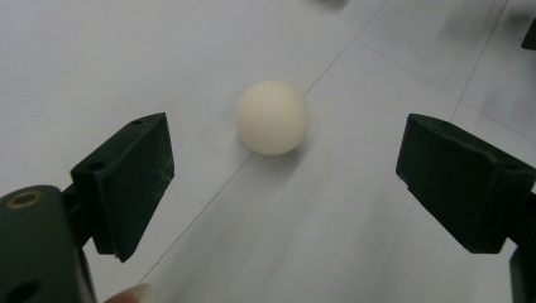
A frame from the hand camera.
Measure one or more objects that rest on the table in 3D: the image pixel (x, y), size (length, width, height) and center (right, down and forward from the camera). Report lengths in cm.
white ball: [272, 119], [3.5, 2.9, 3.8], [0.1, -1.3, 14.7] cm

